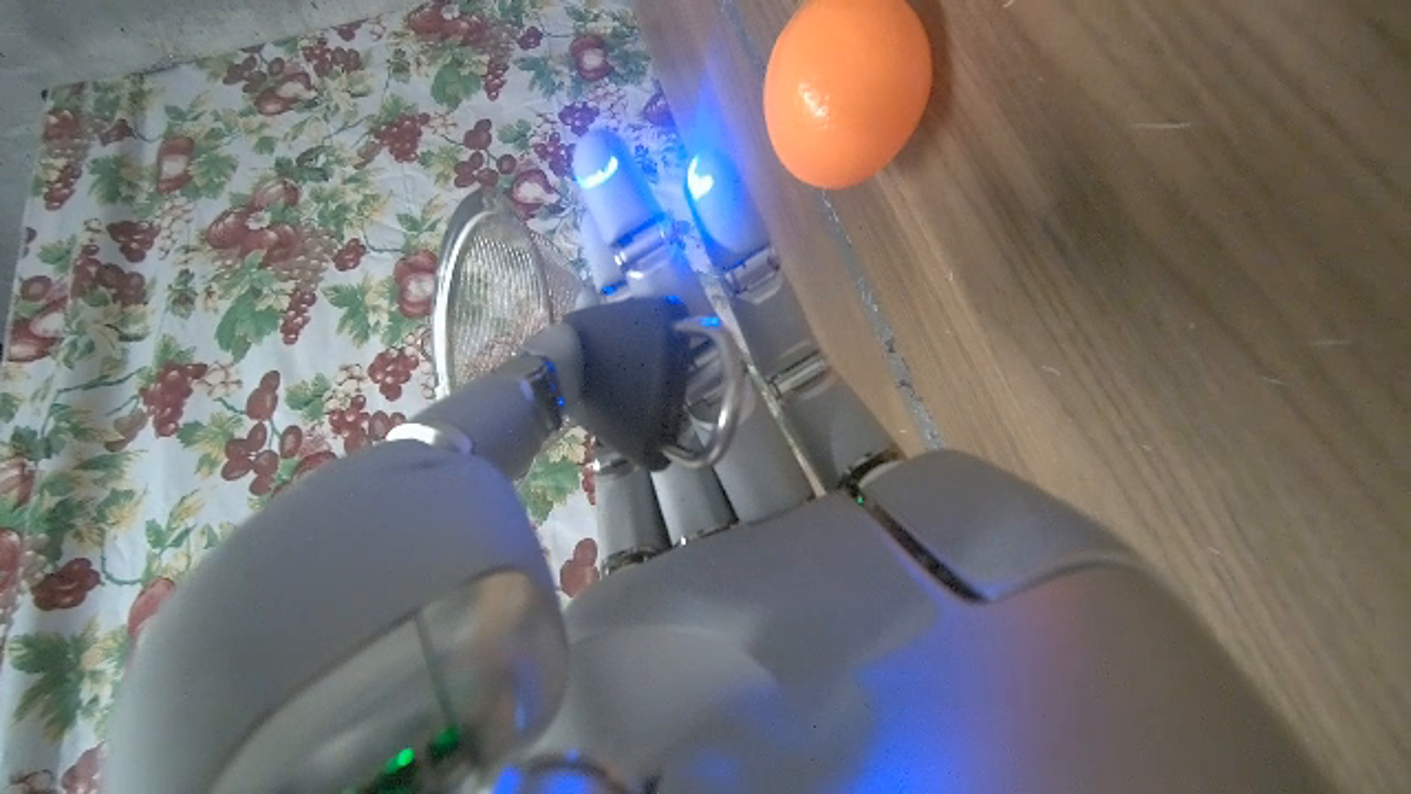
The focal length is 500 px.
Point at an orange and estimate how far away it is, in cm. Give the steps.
Location: (849, 62)
Opposite edges: (763, 94), (929, 94)
Apparent span = 929 - 763 = 166 px
Actual span: about 7.1 cm
Distance = focal length * actual span / apparent span = 500 * 7.1 / 166 = 21.4 cm
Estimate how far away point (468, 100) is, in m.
0.732
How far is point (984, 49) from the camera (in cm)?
19.4
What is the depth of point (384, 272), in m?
0.631
